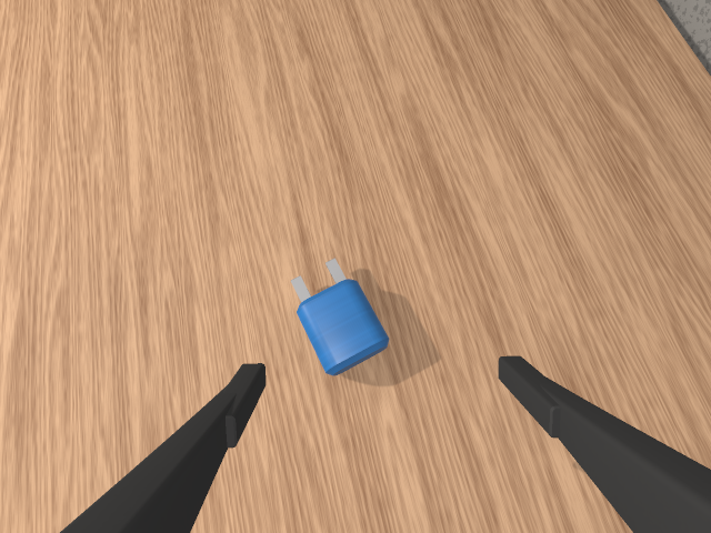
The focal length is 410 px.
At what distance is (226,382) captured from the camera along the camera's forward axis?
0.228 m

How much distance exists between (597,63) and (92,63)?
0.370 metres

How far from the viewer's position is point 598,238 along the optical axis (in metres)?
0.243

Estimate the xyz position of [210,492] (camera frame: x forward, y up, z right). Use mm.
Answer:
(210, -116, -74)

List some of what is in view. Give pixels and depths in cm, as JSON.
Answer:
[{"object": "charger", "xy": [340, 322], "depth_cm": 21.4}]

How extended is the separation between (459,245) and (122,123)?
24.9 cm

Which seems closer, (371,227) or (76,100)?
(371,227)

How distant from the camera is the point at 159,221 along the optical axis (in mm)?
264

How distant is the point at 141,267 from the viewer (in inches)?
10.01

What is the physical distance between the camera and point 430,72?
11.45 inches

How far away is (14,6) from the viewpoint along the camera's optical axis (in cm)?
34.0

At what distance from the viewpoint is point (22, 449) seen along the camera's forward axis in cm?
22.2

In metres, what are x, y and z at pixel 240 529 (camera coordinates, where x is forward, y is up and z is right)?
(0.204, -0.130, -0.057)

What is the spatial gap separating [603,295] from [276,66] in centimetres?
26.7

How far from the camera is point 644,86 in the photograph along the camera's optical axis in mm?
276

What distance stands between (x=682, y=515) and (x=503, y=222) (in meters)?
0.197

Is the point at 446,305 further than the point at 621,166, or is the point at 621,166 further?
the point at 621,166

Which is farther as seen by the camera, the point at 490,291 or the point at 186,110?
the point at 186,110
